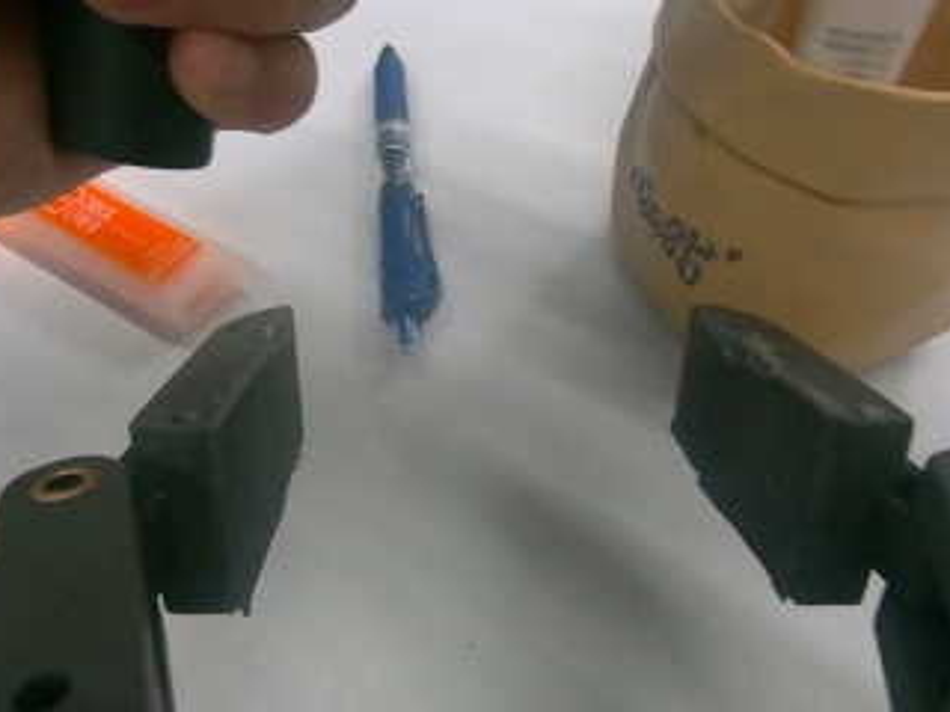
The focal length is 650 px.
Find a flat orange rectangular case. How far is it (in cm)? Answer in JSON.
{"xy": [114, 253], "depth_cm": 18.1}
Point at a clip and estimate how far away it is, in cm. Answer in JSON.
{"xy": [402, 209], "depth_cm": 18.8}
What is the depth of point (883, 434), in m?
0.07
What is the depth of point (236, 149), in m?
0.23
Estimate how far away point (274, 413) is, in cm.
8.8
